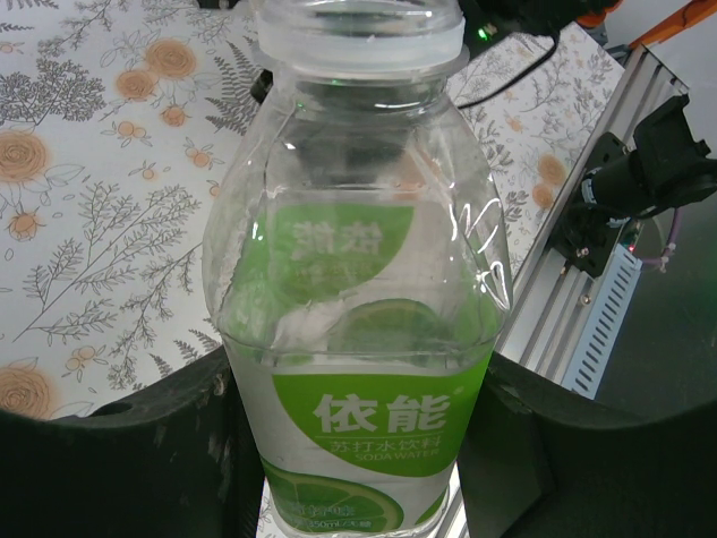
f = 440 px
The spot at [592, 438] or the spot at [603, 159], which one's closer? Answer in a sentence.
Depth-wise, of the spot at [603, 159] and the spot at [592, 438], the nearer is the spot at [592, 438].
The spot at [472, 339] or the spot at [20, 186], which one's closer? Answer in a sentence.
Depth-wise, of the spot at [20, 186] and the spot at [472, 339], the nearer is the spot at [472, 339].
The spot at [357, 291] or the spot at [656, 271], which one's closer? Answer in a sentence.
Depth-wise, of the spot at [656, 271] and the spot at [357, 291], the nearer is the spot at [357, 291].
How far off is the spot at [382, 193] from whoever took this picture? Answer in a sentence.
As far as I can tell, the spot at [382, 193] is 0.072 m from the camera.
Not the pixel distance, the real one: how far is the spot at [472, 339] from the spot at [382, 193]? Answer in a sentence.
The 3D distance between the spot at [472, 339] and the spot at [382, 193] comes to 0.030 m.
